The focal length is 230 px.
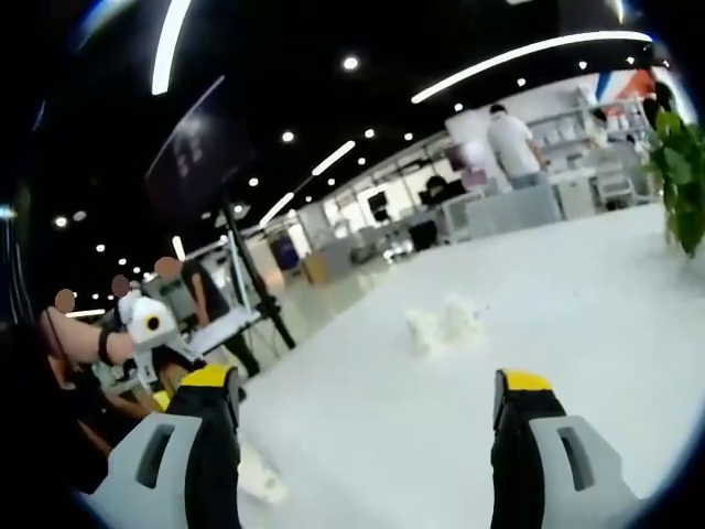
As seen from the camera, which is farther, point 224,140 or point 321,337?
point 321,337

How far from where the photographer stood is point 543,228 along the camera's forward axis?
73.9 cm

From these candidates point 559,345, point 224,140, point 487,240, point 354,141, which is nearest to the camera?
point 559,345

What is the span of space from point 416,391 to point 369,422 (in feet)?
0.28

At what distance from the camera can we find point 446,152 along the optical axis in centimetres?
257.7

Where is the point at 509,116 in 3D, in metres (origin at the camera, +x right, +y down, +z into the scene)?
(1.425, -1.498, 1.609)

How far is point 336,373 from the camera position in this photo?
1.496ft

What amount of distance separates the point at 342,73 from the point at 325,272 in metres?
4.32

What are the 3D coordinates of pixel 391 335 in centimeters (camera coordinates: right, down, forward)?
(6.2, 15.6, 52.6)

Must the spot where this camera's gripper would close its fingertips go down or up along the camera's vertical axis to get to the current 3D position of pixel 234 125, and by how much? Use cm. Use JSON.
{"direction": "up", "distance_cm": 43.7}

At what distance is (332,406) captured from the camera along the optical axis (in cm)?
35.5

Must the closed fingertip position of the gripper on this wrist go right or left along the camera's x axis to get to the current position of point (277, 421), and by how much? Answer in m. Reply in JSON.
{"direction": "left", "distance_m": 0.174}

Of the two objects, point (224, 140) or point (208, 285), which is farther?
point (208, 285)

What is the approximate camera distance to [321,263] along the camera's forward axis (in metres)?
5.57

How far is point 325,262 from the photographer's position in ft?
18.35

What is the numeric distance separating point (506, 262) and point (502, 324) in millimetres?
328

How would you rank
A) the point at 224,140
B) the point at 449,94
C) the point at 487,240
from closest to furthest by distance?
the point at 224,140 < the point at 487,240 < the point at 449,94

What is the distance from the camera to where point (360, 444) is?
9.89 inches

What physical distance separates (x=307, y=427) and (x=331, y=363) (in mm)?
197

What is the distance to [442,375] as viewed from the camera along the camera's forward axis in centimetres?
33.0

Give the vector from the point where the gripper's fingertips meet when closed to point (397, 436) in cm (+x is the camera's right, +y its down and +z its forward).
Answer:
(3.1, 16.4, 11.8)

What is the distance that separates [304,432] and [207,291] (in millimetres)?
1909

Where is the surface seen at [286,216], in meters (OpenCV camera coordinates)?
(-1.863, -1.242, 5.309)

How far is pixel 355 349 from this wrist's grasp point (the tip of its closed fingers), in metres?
0.42

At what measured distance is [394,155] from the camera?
18.511 feet

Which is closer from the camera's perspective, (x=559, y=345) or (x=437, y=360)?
(x=559, y=345)

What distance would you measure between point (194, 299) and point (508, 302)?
7.150ft
